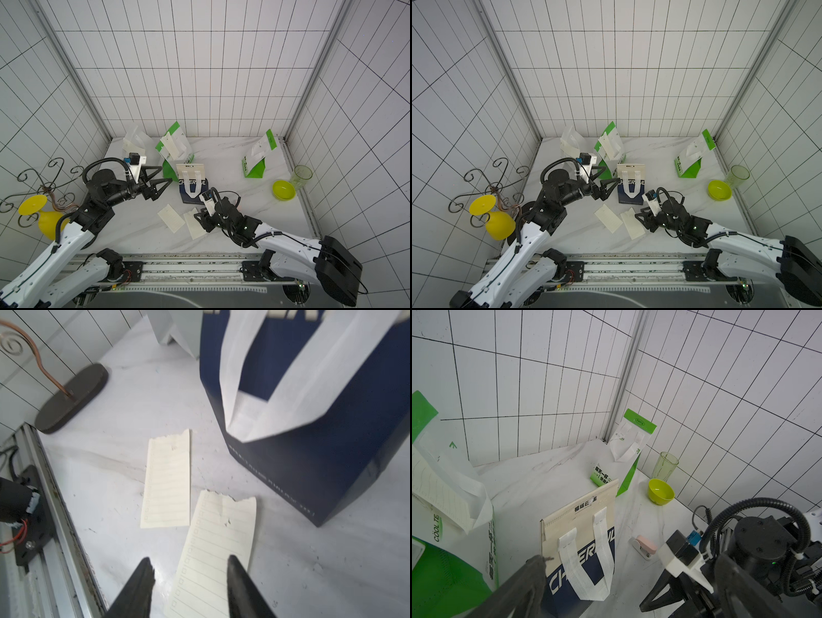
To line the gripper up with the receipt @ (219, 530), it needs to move 3.4 centimetres to the right.
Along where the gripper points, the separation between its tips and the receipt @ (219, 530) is 8.9 centimetres.
